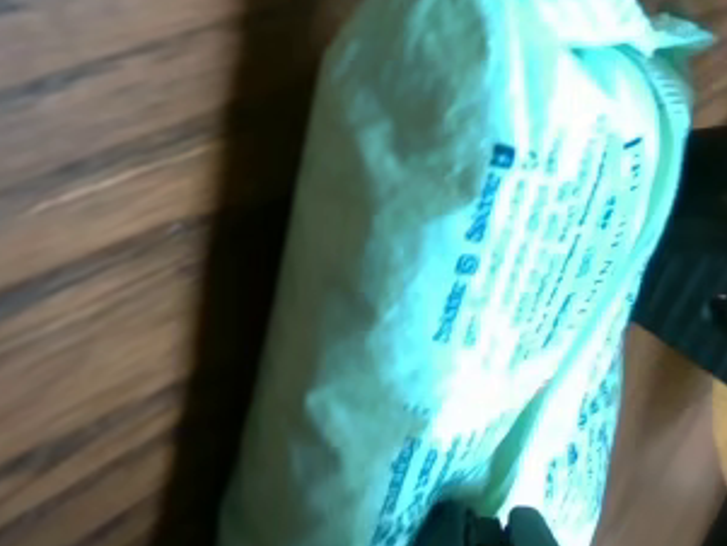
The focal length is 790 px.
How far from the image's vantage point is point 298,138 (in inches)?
2.94

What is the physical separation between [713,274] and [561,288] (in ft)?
0.138

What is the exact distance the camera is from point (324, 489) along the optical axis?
0.069 metres

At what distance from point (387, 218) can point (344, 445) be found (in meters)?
0.020

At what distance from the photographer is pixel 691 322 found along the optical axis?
111mm

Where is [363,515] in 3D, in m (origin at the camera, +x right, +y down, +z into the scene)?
(0.000, 0.021, 0.069)

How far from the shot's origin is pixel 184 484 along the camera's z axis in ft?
0.256

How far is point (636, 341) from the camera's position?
0.191 metres

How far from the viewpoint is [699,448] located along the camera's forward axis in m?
0.327

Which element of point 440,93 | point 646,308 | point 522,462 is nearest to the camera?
point 440,93

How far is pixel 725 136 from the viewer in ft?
0.361

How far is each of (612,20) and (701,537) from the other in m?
0.453

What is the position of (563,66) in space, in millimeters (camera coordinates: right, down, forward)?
(16, -17, 62)

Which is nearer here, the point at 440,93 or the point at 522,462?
the point at 440,93

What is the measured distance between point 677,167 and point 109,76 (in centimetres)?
5.7

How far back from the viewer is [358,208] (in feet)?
0.207

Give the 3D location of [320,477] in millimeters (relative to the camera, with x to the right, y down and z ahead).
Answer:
(-3, 17, 69)

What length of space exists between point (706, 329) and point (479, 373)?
0.189 feet

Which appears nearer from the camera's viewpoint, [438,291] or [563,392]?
[438,291]

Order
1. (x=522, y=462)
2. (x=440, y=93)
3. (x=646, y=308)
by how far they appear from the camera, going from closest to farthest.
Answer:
(x=440, y=93) → (x=522, y=462) → (x=646, y=308)

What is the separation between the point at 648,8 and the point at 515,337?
0.085 m

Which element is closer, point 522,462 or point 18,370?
point 18,370

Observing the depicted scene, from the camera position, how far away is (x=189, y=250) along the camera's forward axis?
69 millimetres
